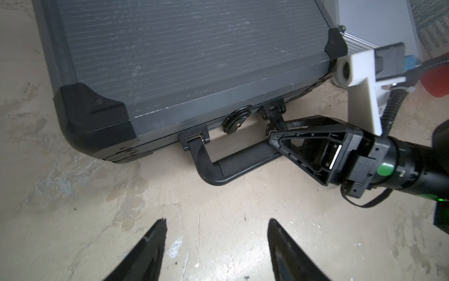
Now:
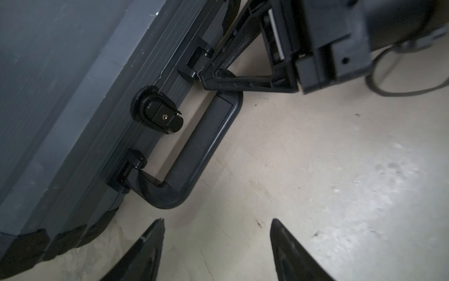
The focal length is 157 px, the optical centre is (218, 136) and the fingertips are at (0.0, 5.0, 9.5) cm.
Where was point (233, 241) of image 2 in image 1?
[224, 221]
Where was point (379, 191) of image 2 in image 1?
[309, 233]
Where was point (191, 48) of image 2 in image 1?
[277, 102]
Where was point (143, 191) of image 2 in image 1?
[197, 159]
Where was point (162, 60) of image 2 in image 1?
[265, 98]
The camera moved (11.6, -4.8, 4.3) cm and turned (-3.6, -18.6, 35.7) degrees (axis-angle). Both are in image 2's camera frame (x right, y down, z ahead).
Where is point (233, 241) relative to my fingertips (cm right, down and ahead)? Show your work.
Same point in image 1: (224, 221)
Lens distortion: small
With the camera's turn undone = (224, 221) rotated by (3.6, 18.6, -35.7) degrees = (325, 181)
Disparity in x = 325 − 233 = 92 px
Pixels from centre = 325 − 218 = 107 px
Depth = (focal length × move right − pixels from centre × move ahead) ÷ disparity = (157 × 11.6 − 107 × 4.3) ÷ 92 = (1821.2 − 460.1) ÷ 92 = 1361.1 ÷ 92 = 14.8 cm
Right of the camera ≈ 1.4 cm
Down from the camera ≈ 9.2 cm
From the fingertips = (right, down, depth) − fingertips = (1.4, 9.2, 14.8) − (0.0, 5.0, 9.5) = (1.4, 4.2, 5.3) cm
Would closing now pinch that exact spot? no
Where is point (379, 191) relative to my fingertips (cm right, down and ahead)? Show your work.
Same point in image 1: (309, 233)
Lens distortion: small, but non-square pixels can throw off triangulation
Estimated depth ≈ 13.7 cm
Right of the camera ≈ 14.1 cm
Down from the camera ≈ 4.5 cm
From the fingertips = (right, down, depth) − fingertips = (14.1, 4.5, 13.7) − (0.0, 5.0, 9.5) = (14.1, -0.5, 4.2) cm
Would closing now pinch that exact spot? no
